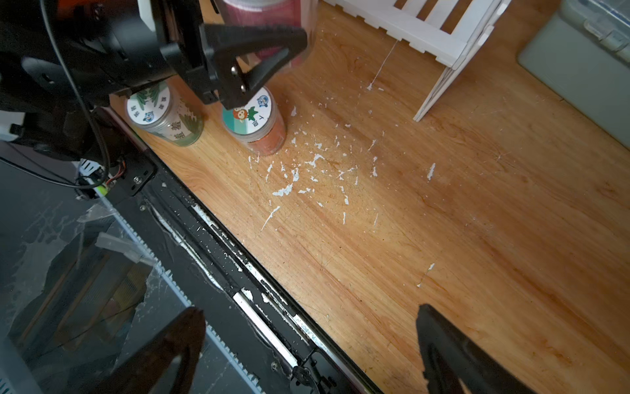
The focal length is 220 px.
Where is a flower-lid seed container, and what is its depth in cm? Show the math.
Location: (160, 112)
Opposite edges: (155, 134), (177, 90)
Span in the image = √((177 - 155)² + (134 - 90)²) = 49 px
Actual span ≈ 7.5 cm
Distance = focal length · actual span / span in the image = 220 · 7.5 / 49 = 33.7 cm
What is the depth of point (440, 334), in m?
0.080
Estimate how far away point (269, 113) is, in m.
0.315
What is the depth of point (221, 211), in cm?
39.5
